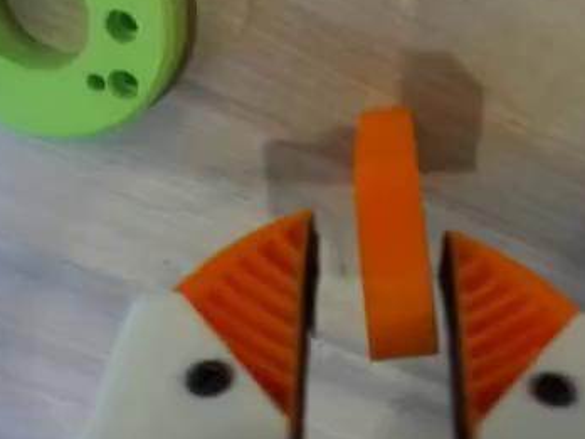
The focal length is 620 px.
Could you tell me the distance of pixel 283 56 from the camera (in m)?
0.222

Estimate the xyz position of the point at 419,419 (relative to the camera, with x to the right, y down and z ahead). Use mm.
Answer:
(64, 101, 302)

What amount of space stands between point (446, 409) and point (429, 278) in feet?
0.460

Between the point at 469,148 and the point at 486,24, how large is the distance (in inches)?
1.83

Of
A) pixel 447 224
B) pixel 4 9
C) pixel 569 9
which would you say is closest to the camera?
pixel 569 9

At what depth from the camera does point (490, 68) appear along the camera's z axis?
214 millimetres

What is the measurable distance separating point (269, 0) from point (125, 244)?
12.0 cm

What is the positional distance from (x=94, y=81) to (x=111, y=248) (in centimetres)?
8.0

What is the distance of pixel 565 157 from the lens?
0.740 ft

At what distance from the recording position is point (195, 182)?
0.825 ft

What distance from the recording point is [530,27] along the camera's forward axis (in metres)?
0.205

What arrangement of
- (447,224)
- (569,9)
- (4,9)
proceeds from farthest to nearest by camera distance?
1. (447,224)
2. (4,9)
3. (569,9)

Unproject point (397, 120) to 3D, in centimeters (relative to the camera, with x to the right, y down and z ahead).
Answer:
(3.7, -3.5, 21.2)

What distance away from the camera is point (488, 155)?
0.230 m

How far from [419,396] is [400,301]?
5.15 inches

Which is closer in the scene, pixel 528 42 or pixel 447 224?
pixel 528 42

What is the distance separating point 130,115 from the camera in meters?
0.220

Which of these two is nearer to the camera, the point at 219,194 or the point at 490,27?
the point at 490,27

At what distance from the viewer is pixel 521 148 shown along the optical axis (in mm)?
226

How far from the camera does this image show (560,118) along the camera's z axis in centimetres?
21.9

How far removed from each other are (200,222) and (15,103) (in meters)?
0.079

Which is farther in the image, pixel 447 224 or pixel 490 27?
pixel 447 224

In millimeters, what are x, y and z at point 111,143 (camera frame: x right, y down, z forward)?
(-68, -29, 248)
